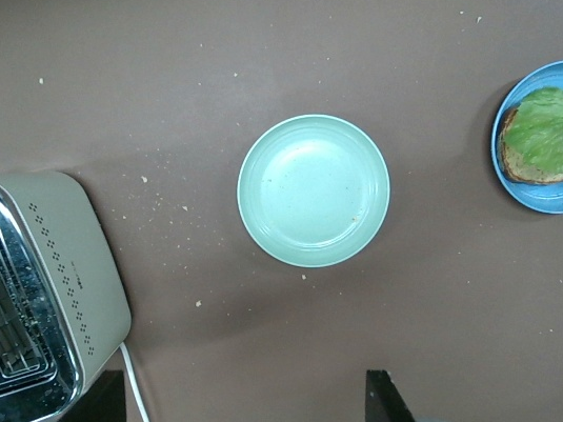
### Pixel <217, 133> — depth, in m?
about 0.535 m

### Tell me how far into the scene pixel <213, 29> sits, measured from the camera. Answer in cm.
about 51.9 cm

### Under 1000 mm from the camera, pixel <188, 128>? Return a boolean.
true

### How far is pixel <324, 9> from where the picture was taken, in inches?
about 20.6 in

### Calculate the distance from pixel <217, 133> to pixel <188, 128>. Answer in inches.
about 1.5 in

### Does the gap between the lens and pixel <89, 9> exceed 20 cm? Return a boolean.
true

